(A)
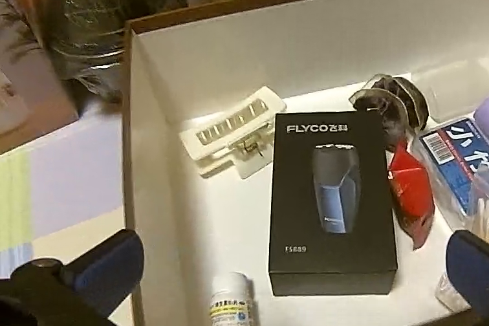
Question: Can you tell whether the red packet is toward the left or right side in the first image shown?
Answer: Right

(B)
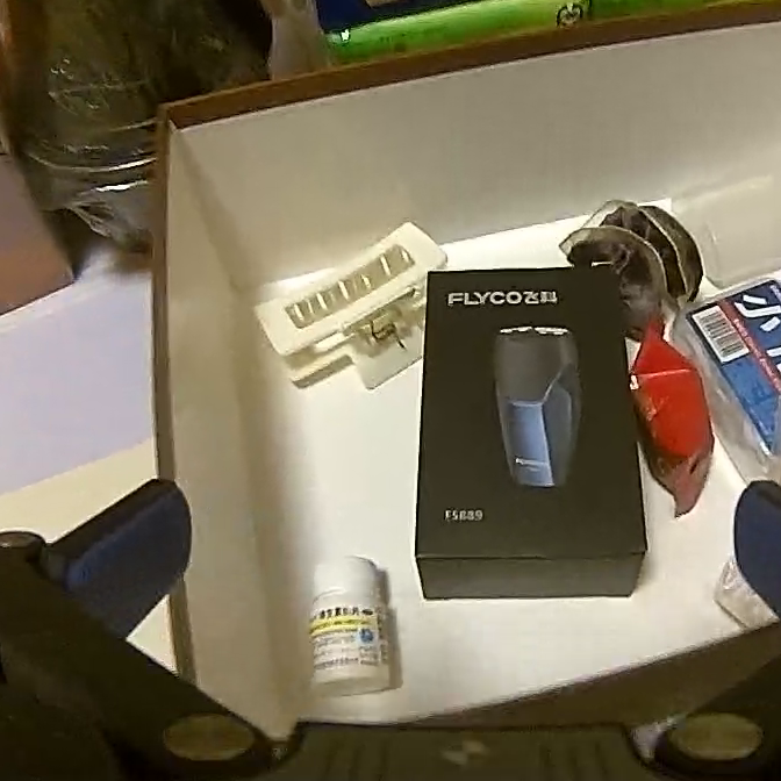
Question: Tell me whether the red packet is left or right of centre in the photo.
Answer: Right

